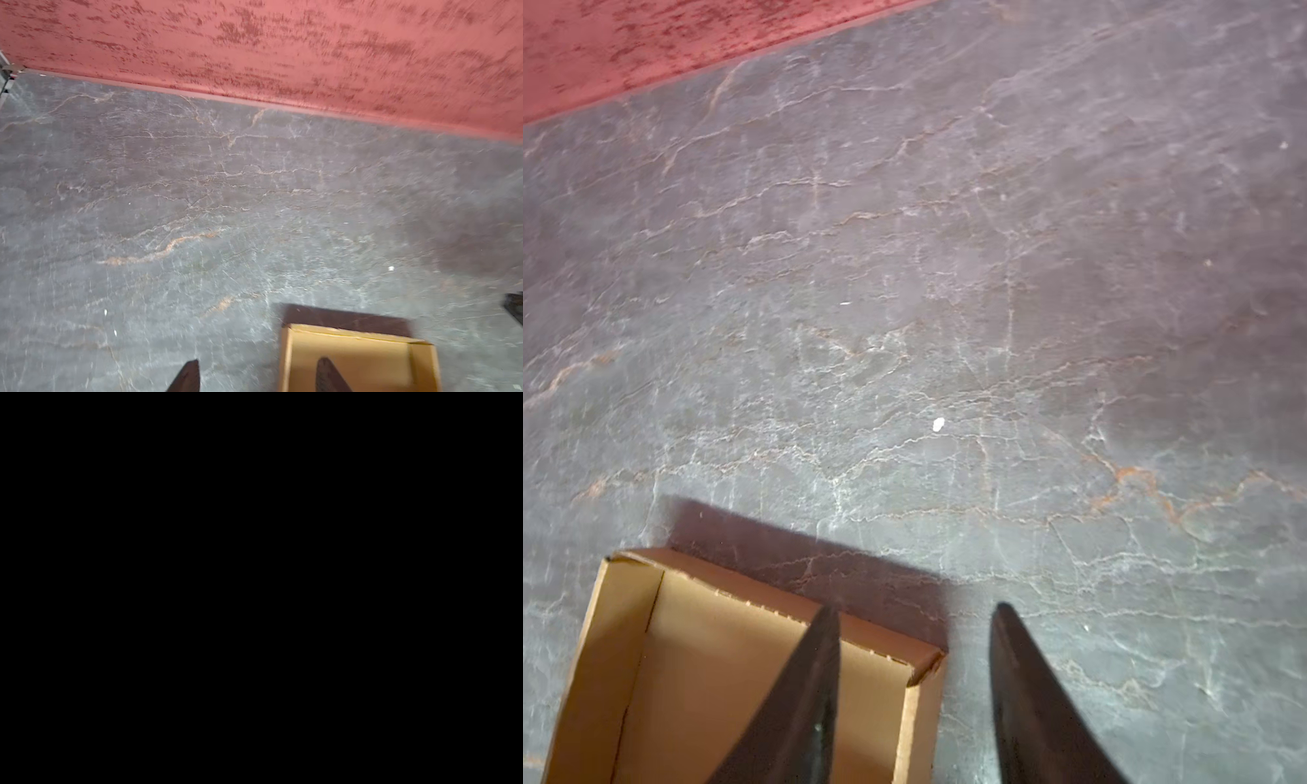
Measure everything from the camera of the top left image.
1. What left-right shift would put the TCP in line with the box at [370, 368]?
162 mm right
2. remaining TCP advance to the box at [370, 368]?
approximately 177 mm
